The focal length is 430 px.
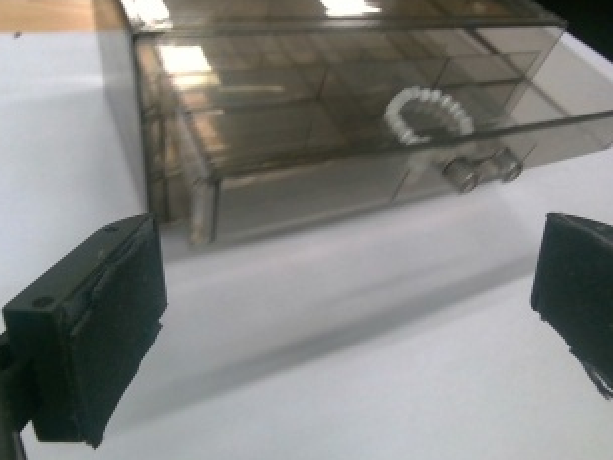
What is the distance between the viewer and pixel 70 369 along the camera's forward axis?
64 mm

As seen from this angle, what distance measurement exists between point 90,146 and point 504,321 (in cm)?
25.6

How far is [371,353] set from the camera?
205 mm

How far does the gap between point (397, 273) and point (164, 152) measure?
136mm

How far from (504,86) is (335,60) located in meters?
0.124

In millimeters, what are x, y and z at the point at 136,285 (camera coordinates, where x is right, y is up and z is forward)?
(-33, -11, 84)

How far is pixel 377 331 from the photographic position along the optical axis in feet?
0.699

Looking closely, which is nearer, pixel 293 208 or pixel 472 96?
pixel 293 208

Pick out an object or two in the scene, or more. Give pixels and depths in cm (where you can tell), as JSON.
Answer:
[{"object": "white coiled ring", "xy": [426, 112]}, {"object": "small double knob", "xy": [480, 170], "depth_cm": 16.8}]

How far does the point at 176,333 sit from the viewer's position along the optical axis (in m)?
0.191

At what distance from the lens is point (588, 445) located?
0.647 ft

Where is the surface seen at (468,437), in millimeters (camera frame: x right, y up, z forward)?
(71, -90, 188)

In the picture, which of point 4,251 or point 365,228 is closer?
point 4,251

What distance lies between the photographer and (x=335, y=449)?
175 mm

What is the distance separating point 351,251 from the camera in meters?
0.242

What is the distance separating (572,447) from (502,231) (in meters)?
0.128

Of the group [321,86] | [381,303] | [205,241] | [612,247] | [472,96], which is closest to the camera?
[612,247]

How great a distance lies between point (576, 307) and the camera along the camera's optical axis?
0.087 m
